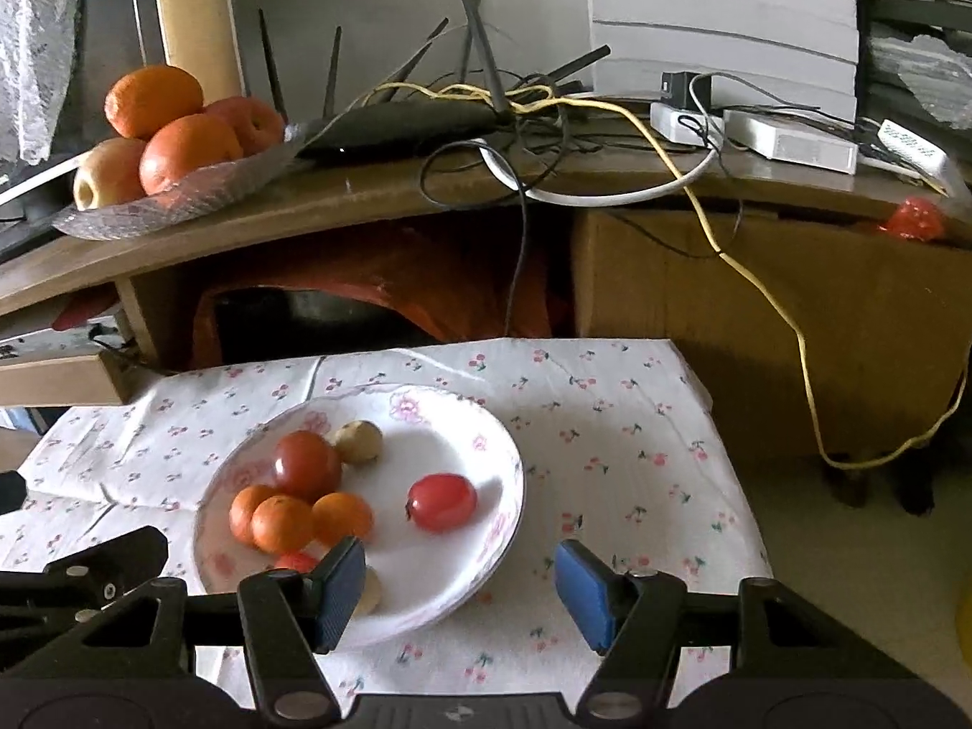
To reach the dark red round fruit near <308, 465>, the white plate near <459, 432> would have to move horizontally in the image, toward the left.
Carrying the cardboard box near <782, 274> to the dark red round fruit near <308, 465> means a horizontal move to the left in the frame.
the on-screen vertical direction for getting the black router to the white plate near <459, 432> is down
